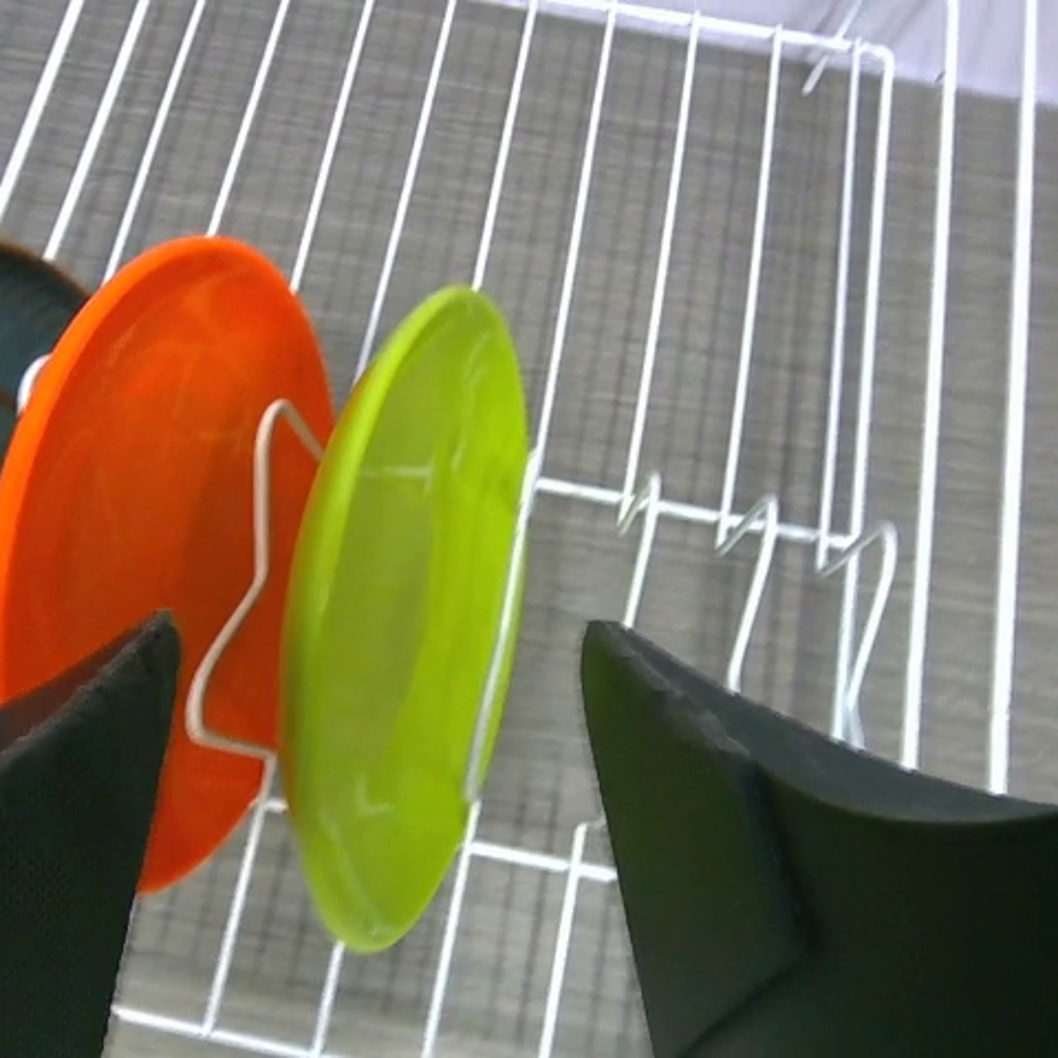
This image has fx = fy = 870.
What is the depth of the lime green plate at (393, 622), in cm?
17.9
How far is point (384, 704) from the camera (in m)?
0.18
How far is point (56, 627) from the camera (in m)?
0.16
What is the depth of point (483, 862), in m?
0.26
